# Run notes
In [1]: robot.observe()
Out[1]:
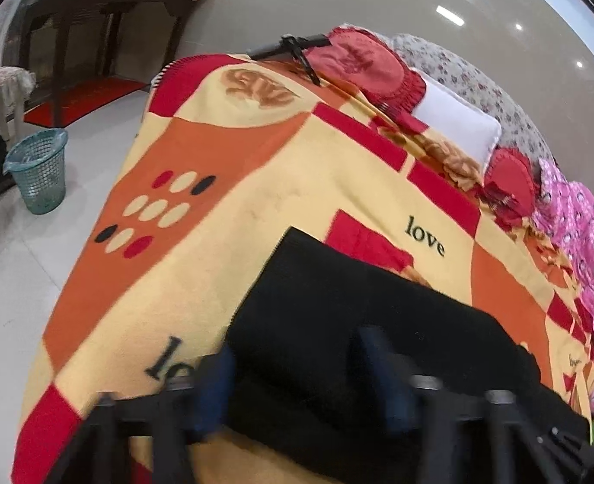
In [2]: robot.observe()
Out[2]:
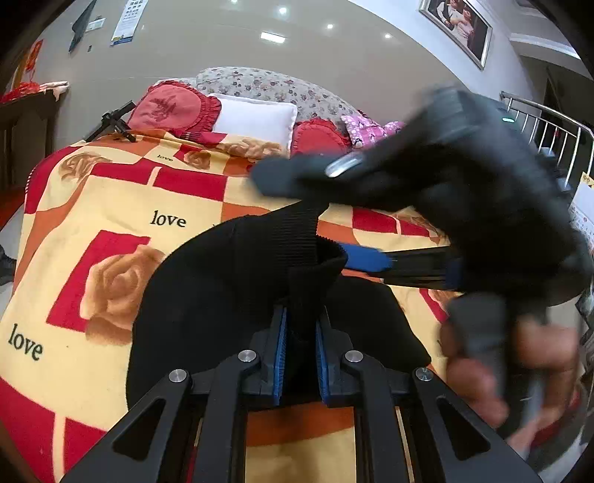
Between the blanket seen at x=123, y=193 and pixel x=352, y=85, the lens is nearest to the blanket seen at x=123, y=193.
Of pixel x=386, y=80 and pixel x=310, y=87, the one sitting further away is pixel x=386, y=80.
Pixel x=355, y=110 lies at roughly 41.2 inches from the camera.
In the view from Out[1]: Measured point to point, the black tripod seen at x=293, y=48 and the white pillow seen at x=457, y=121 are 22.8 inches apart.
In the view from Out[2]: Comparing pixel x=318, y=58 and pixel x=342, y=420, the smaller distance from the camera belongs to pixel x=342, y=420.
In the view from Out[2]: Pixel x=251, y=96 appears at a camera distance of 34.4 inches.
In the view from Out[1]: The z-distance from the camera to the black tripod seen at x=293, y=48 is 24.4 inches.
